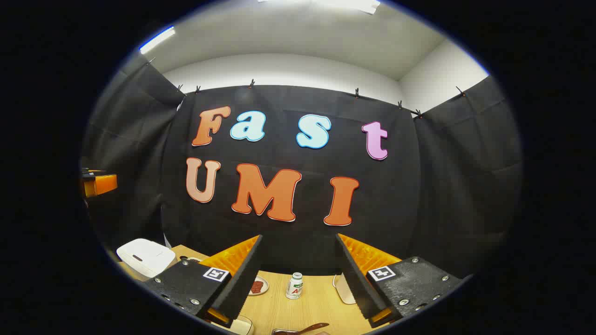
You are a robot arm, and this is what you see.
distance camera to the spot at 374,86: 1610 mm
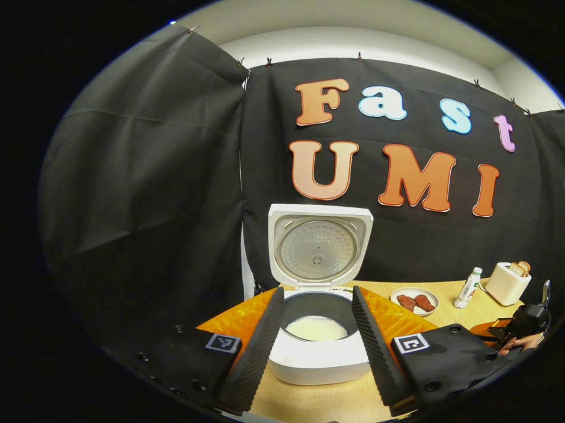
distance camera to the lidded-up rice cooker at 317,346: 247 mm
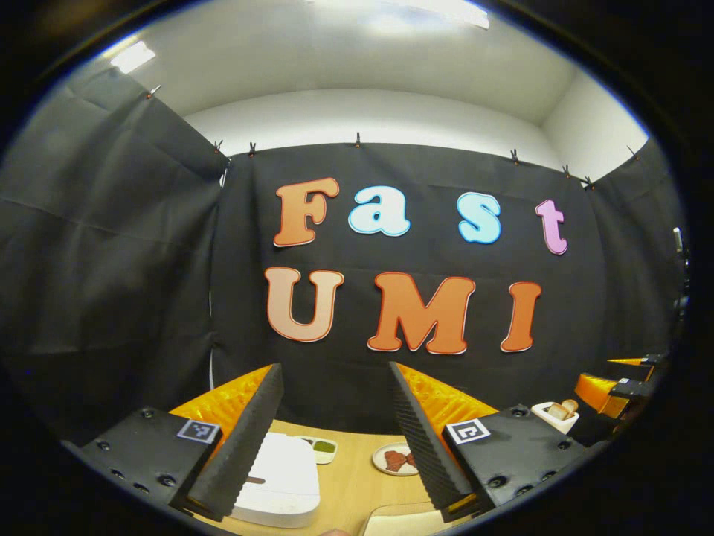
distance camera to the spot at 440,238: 816 mm
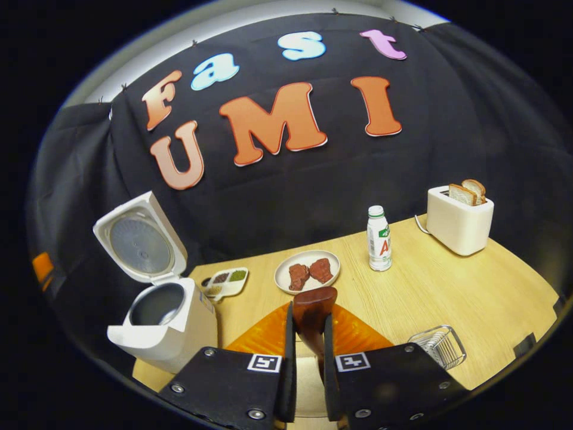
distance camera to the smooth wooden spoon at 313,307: 106 mm
